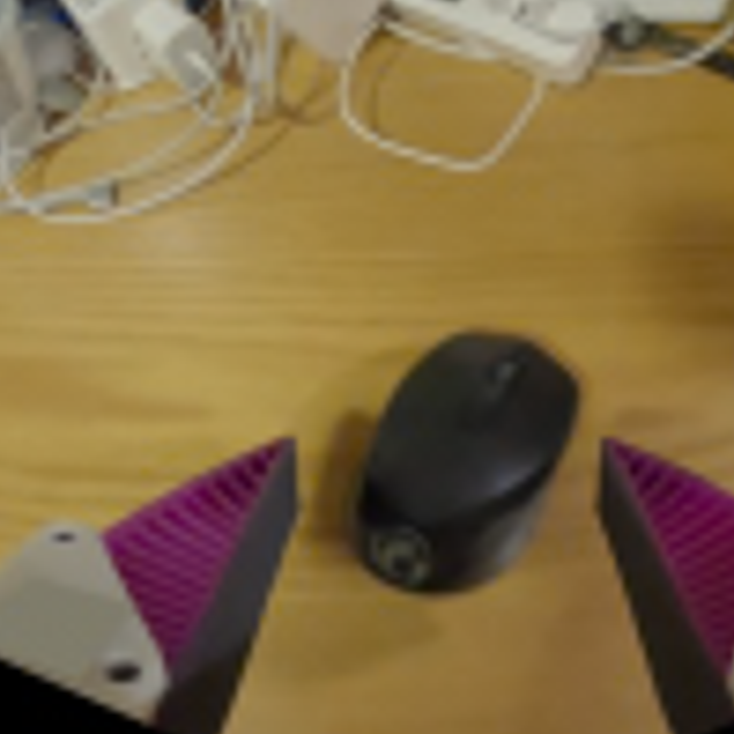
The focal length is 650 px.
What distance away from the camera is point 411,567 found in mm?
194

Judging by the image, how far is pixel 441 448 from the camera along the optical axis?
20.3 cm

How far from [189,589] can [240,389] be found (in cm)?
15.9

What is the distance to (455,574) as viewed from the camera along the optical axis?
19.6 centimetres

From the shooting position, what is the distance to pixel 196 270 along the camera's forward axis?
0.938 feet

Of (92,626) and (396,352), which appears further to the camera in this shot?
(396,352)

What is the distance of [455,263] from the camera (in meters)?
0.273

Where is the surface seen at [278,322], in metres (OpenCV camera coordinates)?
(-0.037, -0.018, 0.269)

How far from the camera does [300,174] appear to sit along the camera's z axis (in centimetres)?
30.5

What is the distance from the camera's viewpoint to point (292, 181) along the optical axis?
0.304m

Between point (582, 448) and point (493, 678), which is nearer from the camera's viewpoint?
point (493, 678)

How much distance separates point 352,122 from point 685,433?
20.1cm

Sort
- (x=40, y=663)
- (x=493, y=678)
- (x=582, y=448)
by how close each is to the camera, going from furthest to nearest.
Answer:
(x=582, y=448) → (x=493, y=678) → (x=40, y=663)

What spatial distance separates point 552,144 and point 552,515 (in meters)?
0.181

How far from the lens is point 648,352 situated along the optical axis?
243mm

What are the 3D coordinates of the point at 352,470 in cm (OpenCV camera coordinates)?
(-0.6, 3.9, 23.8)

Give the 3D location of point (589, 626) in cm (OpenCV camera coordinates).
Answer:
(7.1, 9.3, 20.1)

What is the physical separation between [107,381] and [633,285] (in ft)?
0.746

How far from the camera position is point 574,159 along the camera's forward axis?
0.291m

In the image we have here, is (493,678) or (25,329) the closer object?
(493,678)

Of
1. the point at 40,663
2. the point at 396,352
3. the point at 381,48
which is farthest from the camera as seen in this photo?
the point at 381,48

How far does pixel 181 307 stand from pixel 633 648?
0.225 metres

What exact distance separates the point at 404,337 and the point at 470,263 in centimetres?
4.5
